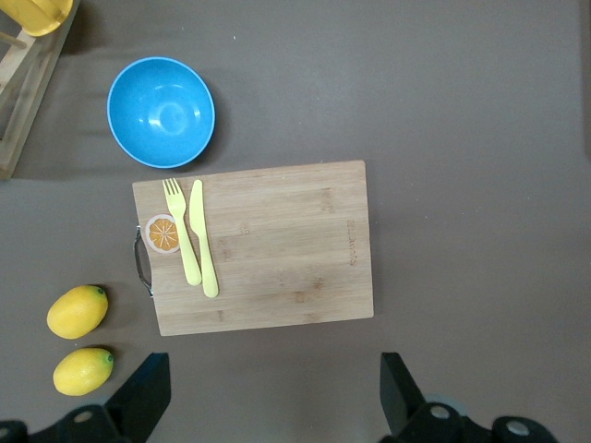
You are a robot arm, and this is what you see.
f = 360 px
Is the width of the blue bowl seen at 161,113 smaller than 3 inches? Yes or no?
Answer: No.
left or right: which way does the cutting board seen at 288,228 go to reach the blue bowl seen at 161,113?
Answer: left
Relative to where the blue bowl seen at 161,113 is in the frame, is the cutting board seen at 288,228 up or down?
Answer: down
